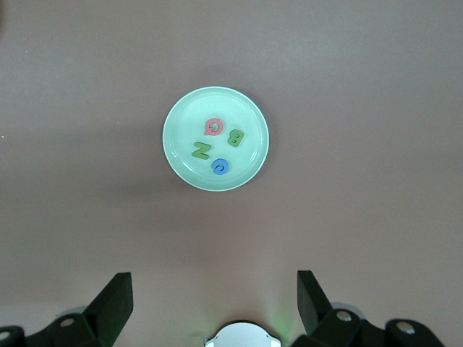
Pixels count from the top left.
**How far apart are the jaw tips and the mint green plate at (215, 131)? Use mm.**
398 mm

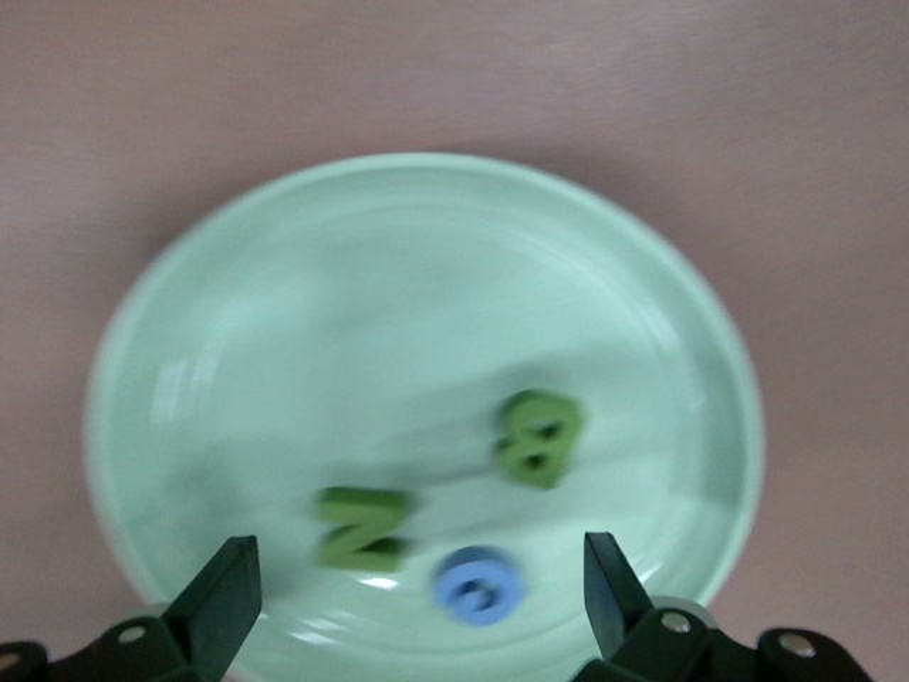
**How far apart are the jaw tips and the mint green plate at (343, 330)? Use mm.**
69 mm

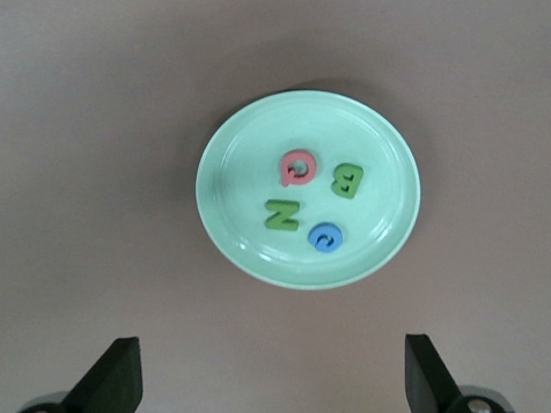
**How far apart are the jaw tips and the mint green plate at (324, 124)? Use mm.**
255 mm

